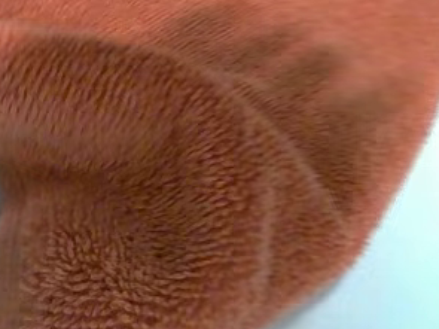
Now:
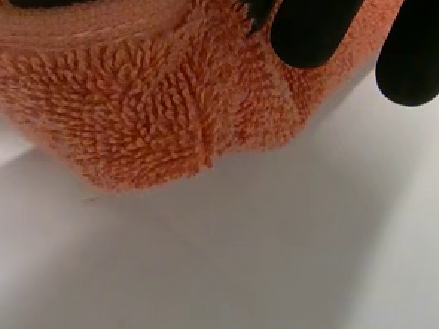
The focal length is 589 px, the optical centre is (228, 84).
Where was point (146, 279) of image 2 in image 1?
out of view
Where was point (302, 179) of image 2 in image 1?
out of view
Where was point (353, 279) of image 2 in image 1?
out of view
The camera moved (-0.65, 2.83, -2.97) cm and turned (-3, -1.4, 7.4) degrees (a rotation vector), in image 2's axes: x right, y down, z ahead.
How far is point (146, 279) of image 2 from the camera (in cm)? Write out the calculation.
Same point in image 1: out of view, so can't triangulate
Depth ≈ 14.0 cm
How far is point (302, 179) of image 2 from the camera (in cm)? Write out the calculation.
Same point in image 1: out of view, so can't triangulate
Depth ≈ 18.4 cm
